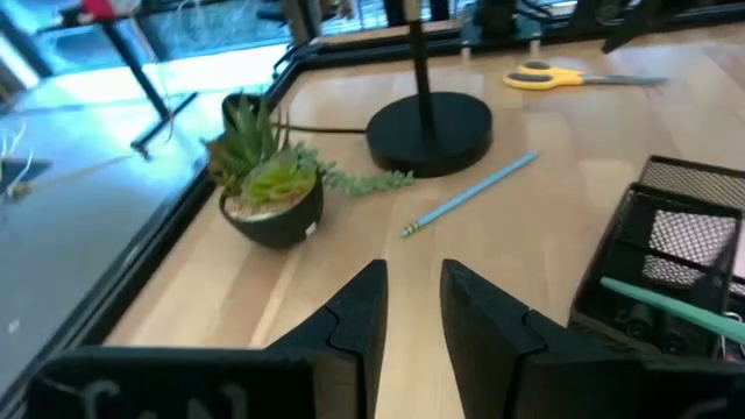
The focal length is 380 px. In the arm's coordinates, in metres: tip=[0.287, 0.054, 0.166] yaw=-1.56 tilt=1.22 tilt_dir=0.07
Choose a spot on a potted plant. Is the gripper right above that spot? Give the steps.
Potted plant: at (265, 184)
Going straight down, the gripper lands: below the image
Error right in the image: about -0.129 m
Error up in the image: about 0.203 m
Image right, in the arm's axes = (cos(yaw), sin(yaw)) = (cos(-1.56), sin(-1.56)) = (0.011, -1.000)
Image up, in the arm's axes = (-sin(yaw), cos(yaw)) = (1.000, 0.011)
Move = error right * image right + error up * image up = -0.129 * (0.011, -1.000) + 0.203 * (1.000, 0.011) = (0.202, 0.131) m
New position = tip + move = (0.287, 0.054) + (0.202, 0.131) = (0.489, 0.185) m
Length of the move = sqrt(0.202^2 + 0.131^2) = 0.241 m
Lined up (within 0.02 m)? 0.241 >= 0.02, so no
